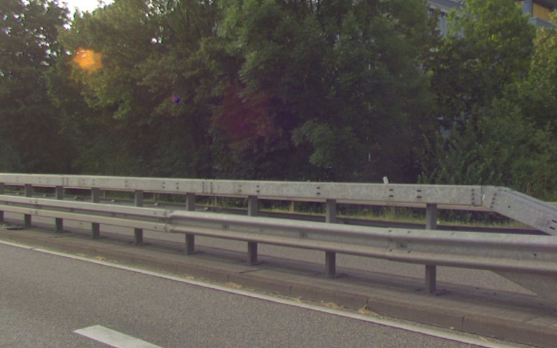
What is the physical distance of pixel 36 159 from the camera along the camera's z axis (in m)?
40.9

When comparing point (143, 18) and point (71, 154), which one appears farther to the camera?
point (71, 154)

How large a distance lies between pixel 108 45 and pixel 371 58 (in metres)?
12.1

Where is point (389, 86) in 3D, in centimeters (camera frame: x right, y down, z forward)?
(397, -303, 2153)

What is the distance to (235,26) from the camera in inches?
833

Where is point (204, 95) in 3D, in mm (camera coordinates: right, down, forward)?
(-2906, -3044, 24413)

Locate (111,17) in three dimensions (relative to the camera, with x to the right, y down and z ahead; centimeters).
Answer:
(-704, -646, 2615)

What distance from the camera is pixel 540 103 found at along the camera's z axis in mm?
22643

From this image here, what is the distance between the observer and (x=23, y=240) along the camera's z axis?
1107 cm

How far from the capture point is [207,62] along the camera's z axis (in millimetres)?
23542

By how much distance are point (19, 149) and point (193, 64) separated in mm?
21755

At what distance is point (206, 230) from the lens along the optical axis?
8.06 m

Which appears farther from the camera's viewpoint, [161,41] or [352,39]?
[161,41]

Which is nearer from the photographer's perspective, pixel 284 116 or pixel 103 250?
pixel 103 250

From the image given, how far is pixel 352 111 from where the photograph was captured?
2156cm

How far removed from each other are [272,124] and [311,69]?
10.8ft

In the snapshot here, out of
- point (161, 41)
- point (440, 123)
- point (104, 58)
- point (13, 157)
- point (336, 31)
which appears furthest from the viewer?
point (13, 157)

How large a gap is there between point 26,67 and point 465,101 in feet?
90.9

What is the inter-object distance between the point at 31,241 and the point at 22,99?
3123cm

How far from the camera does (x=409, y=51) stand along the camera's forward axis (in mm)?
21713

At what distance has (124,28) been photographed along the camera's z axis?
27.1 m

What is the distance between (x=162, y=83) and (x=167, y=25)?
4.12 m

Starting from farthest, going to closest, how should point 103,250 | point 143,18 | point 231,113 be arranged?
point 143,18 → point 231,113 → point 103,250
